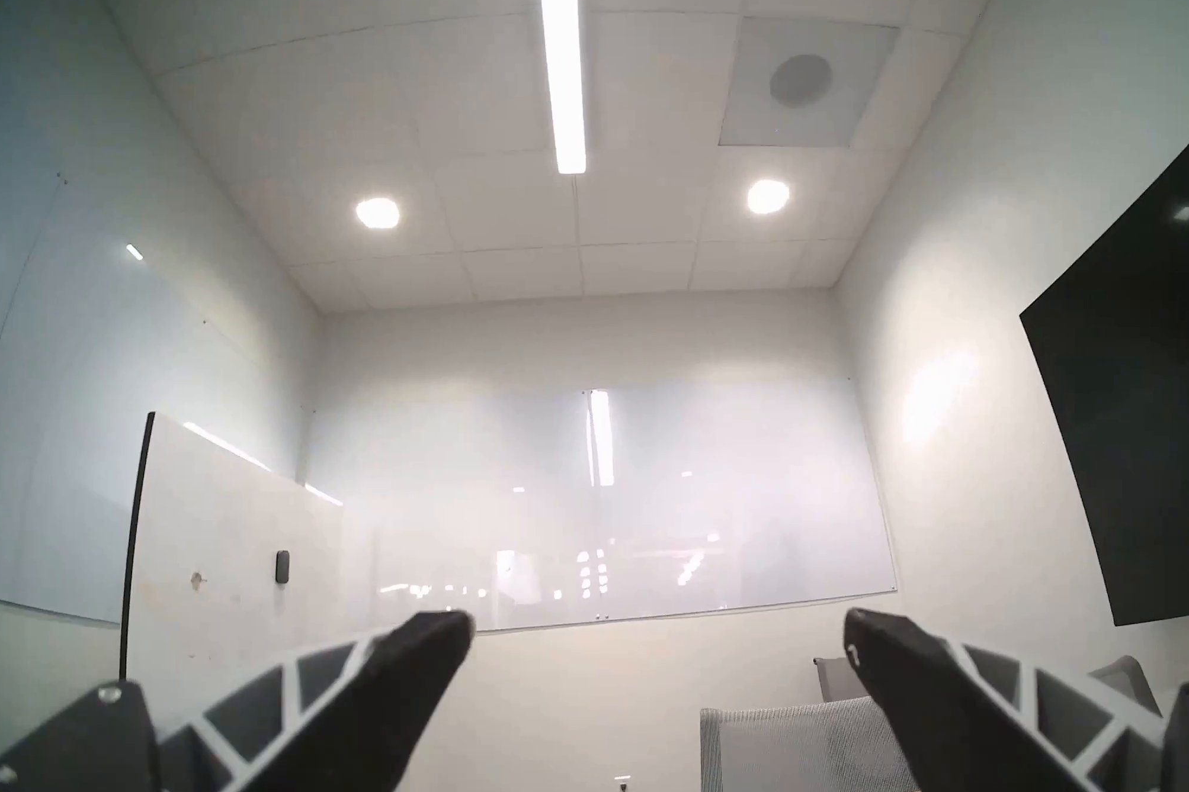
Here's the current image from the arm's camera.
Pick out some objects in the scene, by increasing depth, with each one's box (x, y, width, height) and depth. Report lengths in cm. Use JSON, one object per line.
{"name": "gray mesh chair", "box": [1090, 655, 71, 60], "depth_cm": 118.6}
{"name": "round recessed ceiling light", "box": [770, 54, 62, 54], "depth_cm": 208.5}
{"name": "round recessed ceiling light", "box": [355, 197, 45, 32], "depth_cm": 251.5}
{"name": "gray mesh chair", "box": [813, 655, 55, 47], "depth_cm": 254.6}
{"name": "round recessed ceiling light", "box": [746, 179, 44, 36], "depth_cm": 268.3}
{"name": "wall whiteboard", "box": [308, 378, 587, 252], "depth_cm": 298.6}

